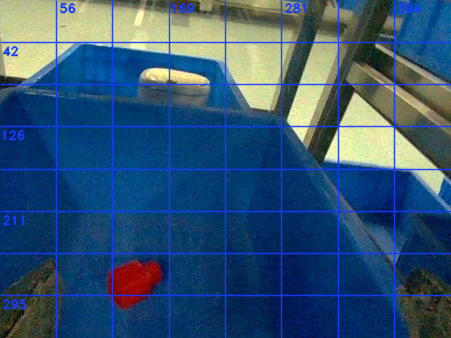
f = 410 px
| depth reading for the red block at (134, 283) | 17.2 in |
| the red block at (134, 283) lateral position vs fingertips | 3.1 in to the left |
